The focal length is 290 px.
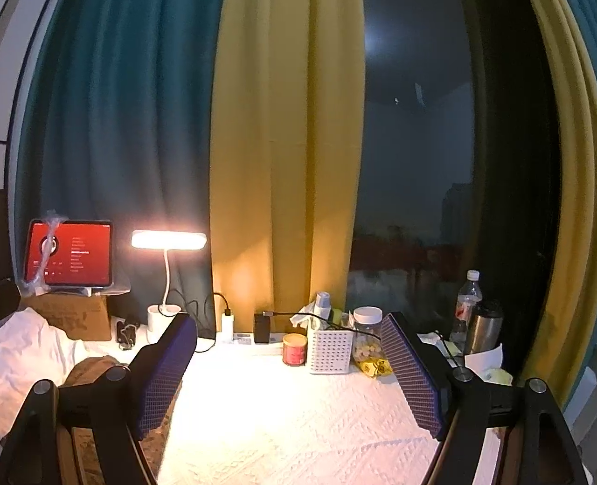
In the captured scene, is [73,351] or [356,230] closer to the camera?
[73,351]

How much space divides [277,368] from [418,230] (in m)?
0.638

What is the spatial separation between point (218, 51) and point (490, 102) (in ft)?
3.294

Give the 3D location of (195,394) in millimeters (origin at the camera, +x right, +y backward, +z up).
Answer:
(-200, -480, -300)

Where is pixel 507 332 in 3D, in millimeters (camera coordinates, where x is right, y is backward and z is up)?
(783, -828, -338)

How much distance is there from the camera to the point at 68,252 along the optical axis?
20.77 inches

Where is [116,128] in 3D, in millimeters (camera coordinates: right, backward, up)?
(-430, -543, 270)

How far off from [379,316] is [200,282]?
17.17 inches

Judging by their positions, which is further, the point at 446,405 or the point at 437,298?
the point at 437,298

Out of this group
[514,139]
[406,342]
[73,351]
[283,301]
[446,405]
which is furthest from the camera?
[514,139]

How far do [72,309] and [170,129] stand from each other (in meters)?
0.482

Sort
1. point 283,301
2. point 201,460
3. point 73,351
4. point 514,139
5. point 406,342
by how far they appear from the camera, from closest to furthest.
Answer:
point 406,342 → point 201,460 → point 73,351 → point 283,301 → point 514,139

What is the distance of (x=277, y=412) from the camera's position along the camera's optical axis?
1.531 feet

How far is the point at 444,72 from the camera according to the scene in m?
0.810

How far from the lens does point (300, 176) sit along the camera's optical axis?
0.654m

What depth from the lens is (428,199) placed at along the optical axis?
903 millimetres

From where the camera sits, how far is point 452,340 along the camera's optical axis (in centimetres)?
65.6

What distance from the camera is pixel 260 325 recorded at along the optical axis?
666 millimetres

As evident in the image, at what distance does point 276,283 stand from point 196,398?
330mm

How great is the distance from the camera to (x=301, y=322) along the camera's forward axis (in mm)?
656

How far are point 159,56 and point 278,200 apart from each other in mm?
445

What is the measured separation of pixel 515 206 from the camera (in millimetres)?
828

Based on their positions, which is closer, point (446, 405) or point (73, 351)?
point (446, 405)
